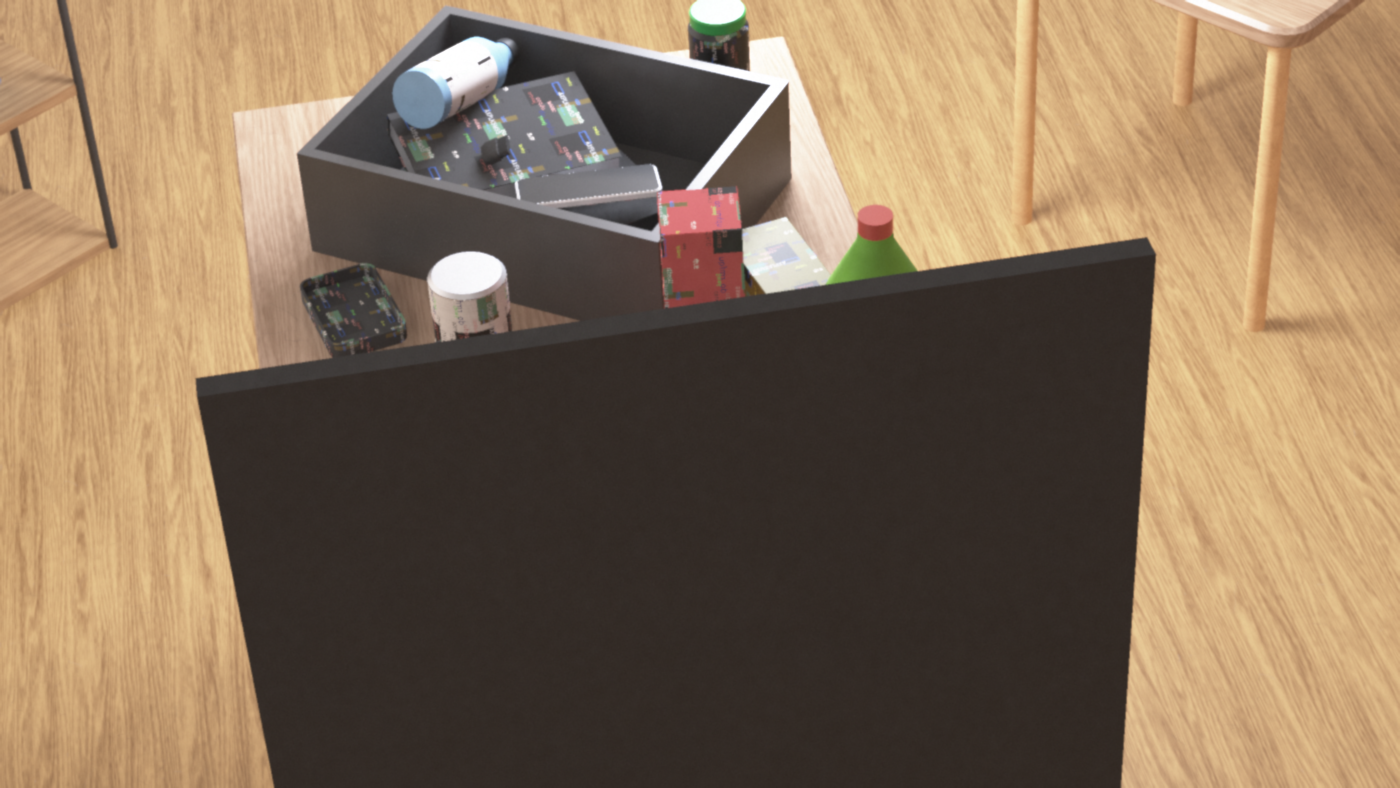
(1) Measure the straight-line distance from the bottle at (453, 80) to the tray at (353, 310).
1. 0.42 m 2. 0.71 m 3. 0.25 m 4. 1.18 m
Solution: 3
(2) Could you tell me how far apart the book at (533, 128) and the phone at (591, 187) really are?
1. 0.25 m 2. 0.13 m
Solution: 2
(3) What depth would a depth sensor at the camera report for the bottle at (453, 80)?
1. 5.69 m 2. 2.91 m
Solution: 2
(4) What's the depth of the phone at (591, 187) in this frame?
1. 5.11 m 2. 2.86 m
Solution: 2
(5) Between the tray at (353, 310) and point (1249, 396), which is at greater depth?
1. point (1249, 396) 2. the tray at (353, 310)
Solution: 1
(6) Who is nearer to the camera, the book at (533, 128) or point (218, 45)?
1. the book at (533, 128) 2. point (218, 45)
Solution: 1
